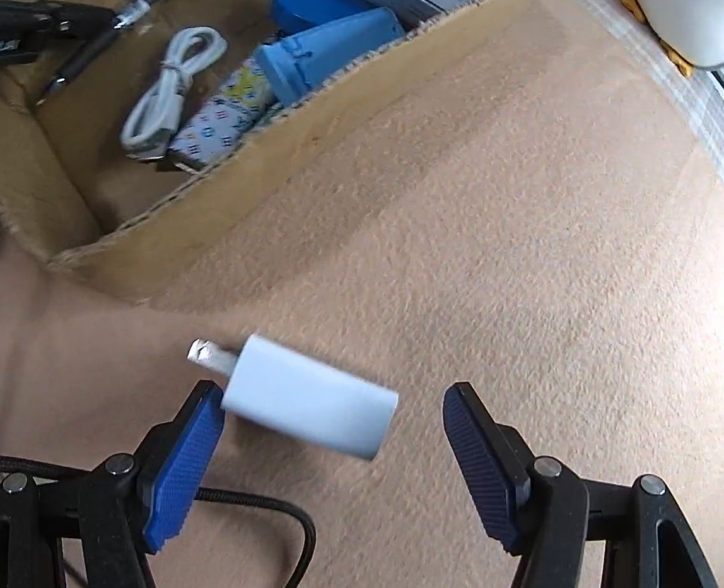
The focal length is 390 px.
- Who is nearer to the camera, the surface at (586, 325) or the white charger plug at (305, 397)?
[1] the white charger plug at (305, 397) [2] the surface at (586, 325)
- 1
- I want to know how far the surface at (276, 467) is from the camera.
[1] 10.6 in [2] 2.6 in [3] 5.2 in
- 3
- Is the surface at (361, 305) out past 3 in from the camera?
[1] No [2] Yes
- 2
- When you look at this picture and think about how far things are from the camera, which would you say is nearer, the surface at (202, 376) or the surface at (535, 202)?
[1] the surface at (535, 202) [2] the surface at (202, 376)
- 2
- how far away is the surface at (186, 95) from the camera in this shot
[1] 5.3 in [2] 11.4 in
- 1
- Find the depth of the surface at (296, 433).
[1] 4.0 in [2] 0.7 in [3] 1.2 in [4] 2.2 in
- 1
